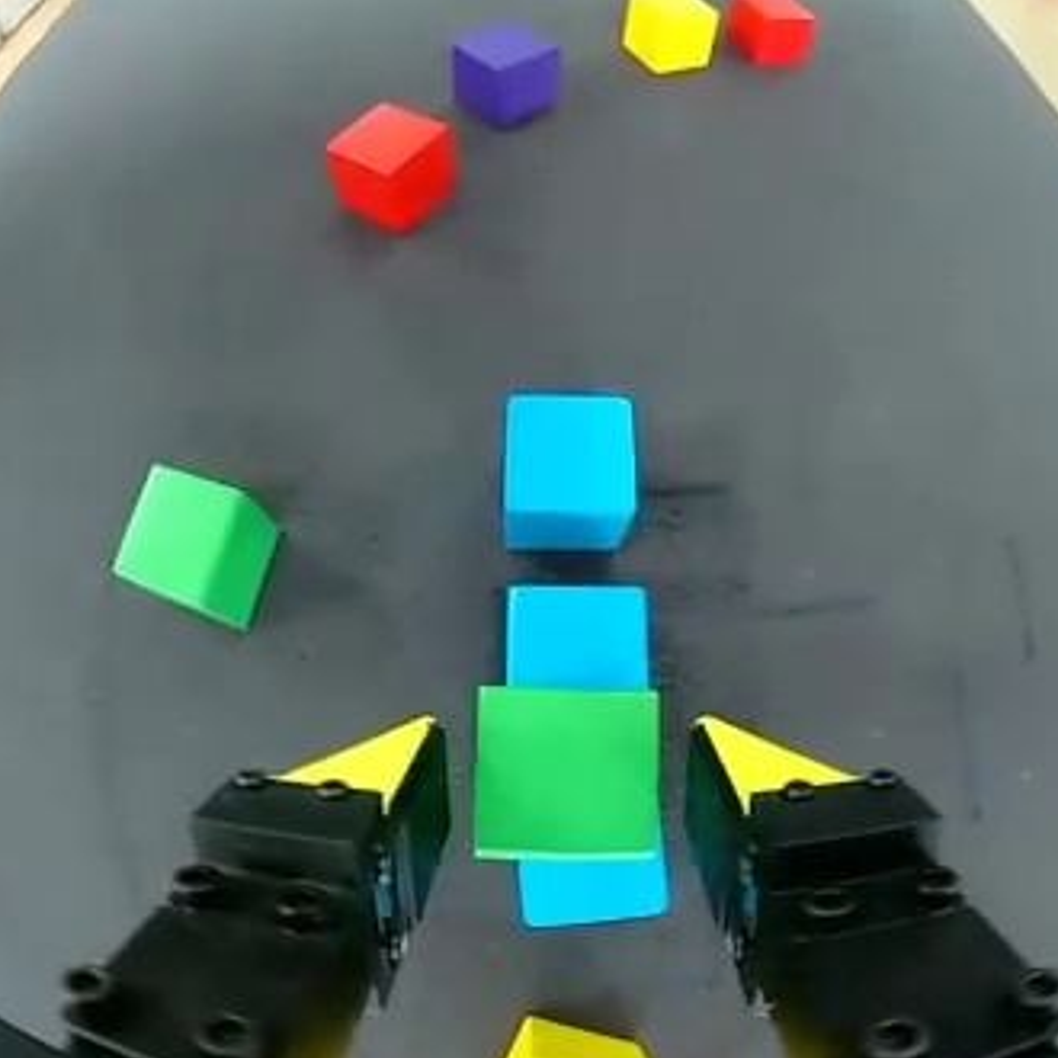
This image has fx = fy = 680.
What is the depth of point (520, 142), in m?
0.236
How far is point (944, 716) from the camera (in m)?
0.169
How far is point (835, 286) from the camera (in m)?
0.222
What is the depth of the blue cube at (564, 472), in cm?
15.5
